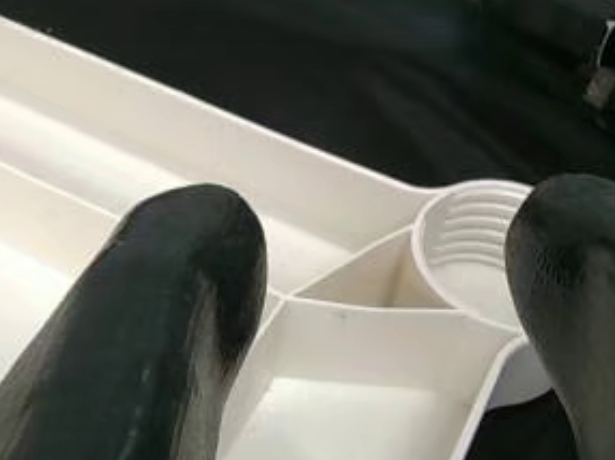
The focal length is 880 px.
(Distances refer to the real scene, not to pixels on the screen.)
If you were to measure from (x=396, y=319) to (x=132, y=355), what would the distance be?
0.157m

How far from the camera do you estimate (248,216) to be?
0.299 ft

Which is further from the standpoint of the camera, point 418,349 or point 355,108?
point 355,108

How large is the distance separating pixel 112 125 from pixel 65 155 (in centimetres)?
1.8

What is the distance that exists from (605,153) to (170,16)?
0.187 m

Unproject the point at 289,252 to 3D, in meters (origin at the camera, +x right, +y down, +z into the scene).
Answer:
(-0.006, 0.007, 0.269)

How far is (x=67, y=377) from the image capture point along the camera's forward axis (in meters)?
0.064

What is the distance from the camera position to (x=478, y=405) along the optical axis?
211mm

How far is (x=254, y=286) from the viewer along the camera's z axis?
91 mm

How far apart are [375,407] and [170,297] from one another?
163mm

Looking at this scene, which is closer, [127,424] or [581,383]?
[127,424]

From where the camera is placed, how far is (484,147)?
1.060 ft

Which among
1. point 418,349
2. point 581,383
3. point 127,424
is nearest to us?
point 127,424

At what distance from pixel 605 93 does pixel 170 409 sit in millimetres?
253

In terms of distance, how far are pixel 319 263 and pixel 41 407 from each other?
0.672 feet

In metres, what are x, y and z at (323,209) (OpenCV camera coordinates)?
(0.005, -0.006, 0.264)

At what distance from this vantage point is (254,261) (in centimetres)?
9.1

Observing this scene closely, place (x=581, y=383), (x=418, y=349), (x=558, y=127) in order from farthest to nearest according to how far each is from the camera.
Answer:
1. (x=558, y=127)
2. (x=418, y=349)
3. (x=581, y=383)

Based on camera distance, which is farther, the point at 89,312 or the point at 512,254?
the point at 512,254

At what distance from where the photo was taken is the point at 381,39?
36.4 centimetres

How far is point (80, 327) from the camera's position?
0.069 meters

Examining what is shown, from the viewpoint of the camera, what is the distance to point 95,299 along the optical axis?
0.072 metres

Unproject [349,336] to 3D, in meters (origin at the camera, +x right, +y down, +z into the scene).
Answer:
(0.011, 0.027, 0.224)
